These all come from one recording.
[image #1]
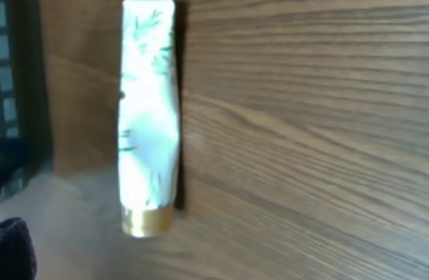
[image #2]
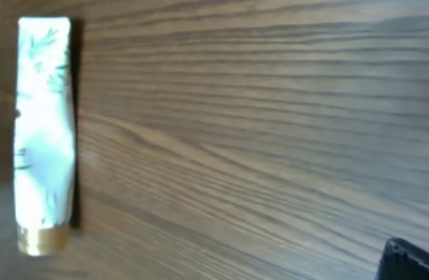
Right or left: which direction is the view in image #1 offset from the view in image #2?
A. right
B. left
B
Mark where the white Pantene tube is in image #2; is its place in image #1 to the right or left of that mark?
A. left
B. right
B
